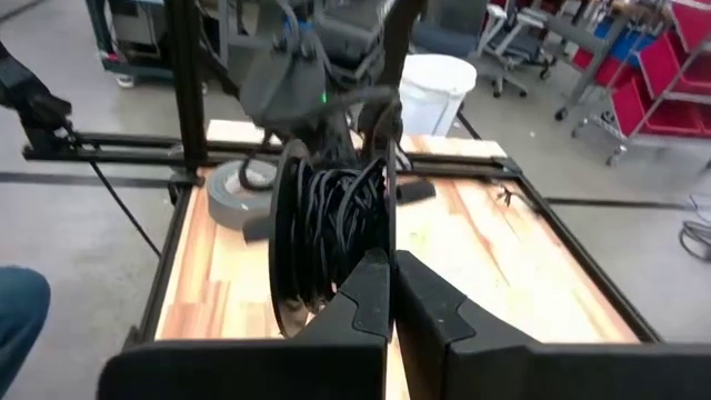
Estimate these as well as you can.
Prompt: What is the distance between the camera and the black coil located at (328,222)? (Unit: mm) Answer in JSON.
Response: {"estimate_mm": 122}

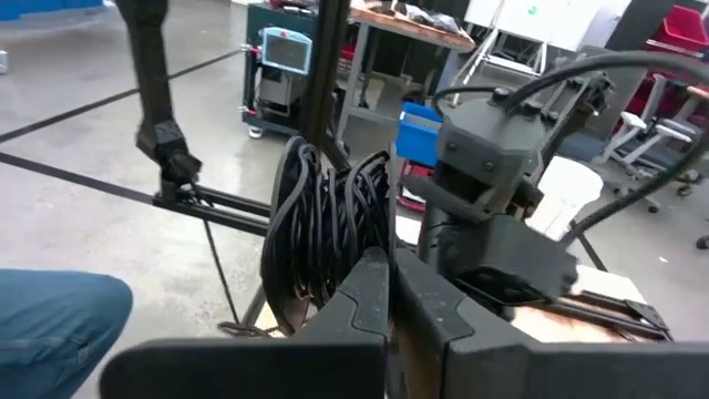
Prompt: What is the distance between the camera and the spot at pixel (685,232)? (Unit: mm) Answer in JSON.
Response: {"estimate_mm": 2969}

